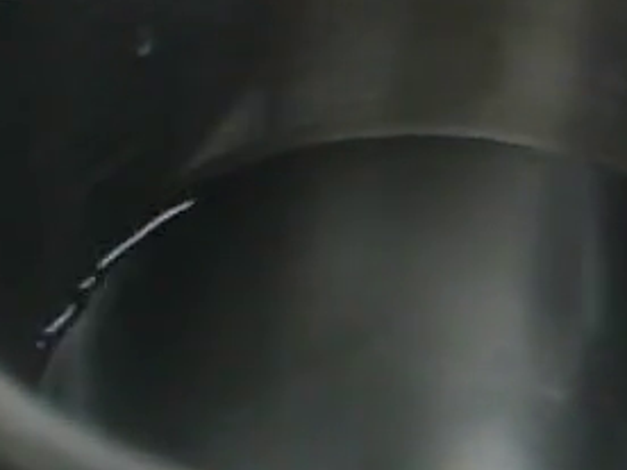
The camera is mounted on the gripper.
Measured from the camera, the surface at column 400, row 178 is 143 millimetres away.
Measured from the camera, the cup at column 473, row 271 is 141 millimetres away.
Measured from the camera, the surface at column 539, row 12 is 131 millimetres away.
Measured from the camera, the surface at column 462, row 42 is 135 millimetres away.
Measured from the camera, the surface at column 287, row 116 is 138 millimetres away.
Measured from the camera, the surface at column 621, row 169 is 138 millimetres away.
